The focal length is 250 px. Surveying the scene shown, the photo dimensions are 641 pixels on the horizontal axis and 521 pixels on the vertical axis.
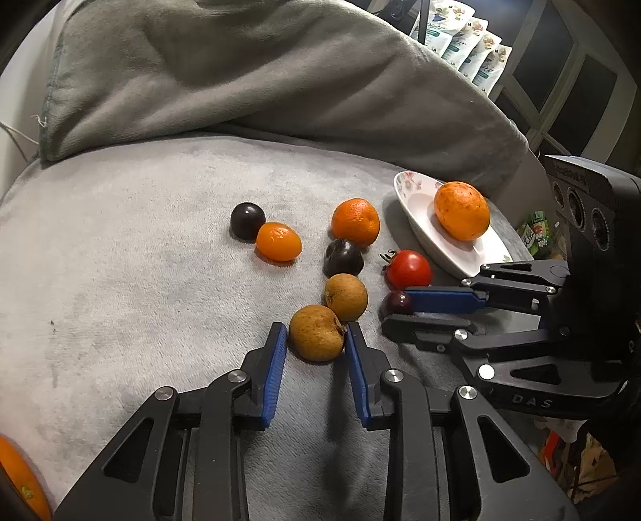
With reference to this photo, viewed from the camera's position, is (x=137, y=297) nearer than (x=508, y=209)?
Yes

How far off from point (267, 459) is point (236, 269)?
10.4cm

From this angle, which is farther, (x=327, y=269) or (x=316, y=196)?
(x=316, y=196)

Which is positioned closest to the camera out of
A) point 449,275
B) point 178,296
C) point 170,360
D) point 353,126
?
point 170,360

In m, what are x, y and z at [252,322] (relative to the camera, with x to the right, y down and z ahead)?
(-0.033, 0.029, 0.123)

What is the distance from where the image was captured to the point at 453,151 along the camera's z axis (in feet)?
1.141

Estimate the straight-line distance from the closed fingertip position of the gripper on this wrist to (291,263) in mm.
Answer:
47

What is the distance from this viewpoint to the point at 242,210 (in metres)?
0.148

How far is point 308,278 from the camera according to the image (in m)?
0.154

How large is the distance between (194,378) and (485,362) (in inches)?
5.17

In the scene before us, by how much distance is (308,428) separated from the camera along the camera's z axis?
95mm

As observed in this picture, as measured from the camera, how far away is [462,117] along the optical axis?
0.942 feet

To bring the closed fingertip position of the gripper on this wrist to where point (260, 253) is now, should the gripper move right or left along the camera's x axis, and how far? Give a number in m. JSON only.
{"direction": "left", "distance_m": 0.035}

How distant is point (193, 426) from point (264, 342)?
60mm

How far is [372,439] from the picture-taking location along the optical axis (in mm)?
98

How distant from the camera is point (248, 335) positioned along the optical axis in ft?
0.385

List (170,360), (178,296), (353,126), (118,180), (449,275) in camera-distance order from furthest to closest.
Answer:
(353,126), (449,275), (118,180), (178,296), (170,360)

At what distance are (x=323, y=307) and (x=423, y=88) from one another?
31.7cm

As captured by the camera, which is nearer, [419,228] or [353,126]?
[419,228]

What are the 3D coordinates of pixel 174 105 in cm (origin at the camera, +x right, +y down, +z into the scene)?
(-14.4, -16.4, 18.1)

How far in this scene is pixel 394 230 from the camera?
0.728 ft

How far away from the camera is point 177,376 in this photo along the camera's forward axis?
90mm

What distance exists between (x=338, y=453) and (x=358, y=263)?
4.48 inches

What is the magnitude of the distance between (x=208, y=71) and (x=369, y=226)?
22.6cm

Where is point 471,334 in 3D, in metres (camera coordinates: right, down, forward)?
(0.078, 0.034, 0.101)

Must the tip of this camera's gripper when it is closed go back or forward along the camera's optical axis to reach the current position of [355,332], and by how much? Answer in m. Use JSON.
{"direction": "back", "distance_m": 0.019}

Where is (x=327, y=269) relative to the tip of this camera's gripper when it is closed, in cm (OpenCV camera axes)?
(0.8, -3.3, 2.7)
